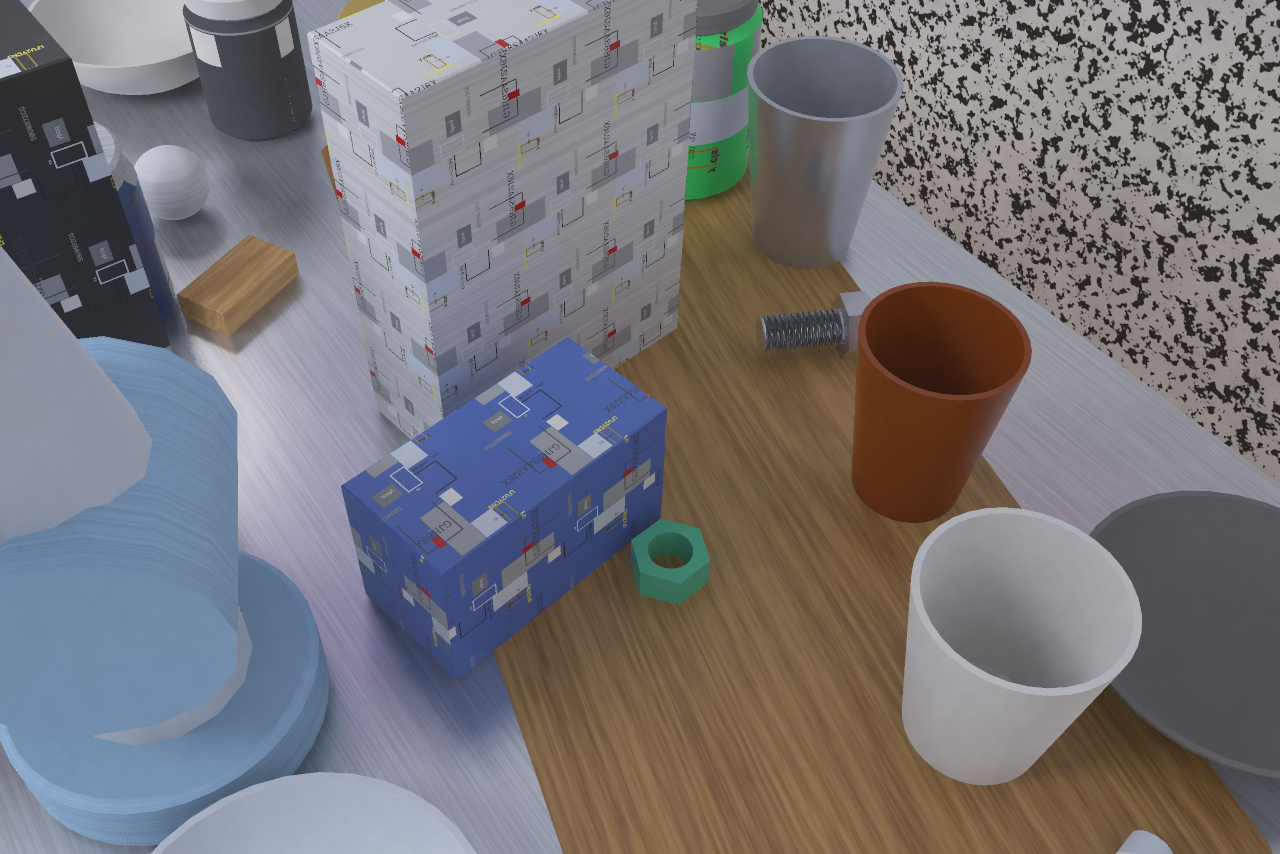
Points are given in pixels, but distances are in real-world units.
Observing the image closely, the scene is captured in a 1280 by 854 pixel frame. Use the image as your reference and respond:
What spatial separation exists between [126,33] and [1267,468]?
3.042 ft

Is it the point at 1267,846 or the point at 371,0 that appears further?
the point at 371,0

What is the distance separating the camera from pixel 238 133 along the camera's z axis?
789 mm

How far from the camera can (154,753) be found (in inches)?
18.71

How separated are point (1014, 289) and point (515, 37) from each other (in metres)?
0.357

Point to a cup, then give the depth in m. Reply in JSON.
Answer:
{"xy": [812, 153], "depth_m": 0.658}

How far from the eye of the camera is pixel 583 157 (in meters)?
0.552

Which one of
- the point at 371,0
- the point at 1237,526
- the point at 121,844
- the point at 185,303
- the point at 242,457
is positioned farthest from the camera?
the point at 371,0

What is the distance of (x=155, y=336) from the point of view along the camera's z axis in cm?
56.3

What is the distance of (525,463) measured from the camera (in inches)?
20.50

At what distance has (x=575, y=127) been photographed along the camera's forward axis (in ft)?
1.761

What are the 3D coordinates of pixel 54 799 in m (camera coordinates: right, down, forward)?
(-0.216, 0.137, 0.466)

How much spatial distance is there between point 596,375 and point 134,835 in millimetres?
259

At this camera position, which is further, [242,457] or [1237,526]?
[242,457]

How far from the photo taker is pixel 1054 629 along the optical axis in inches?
20.13

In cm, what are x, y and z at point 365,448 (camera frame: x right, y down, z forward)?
(-13.6, 1.1, 62.7)

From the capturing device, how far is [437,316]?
21.32 inches

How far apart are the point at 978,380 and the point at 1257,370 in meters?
0.521
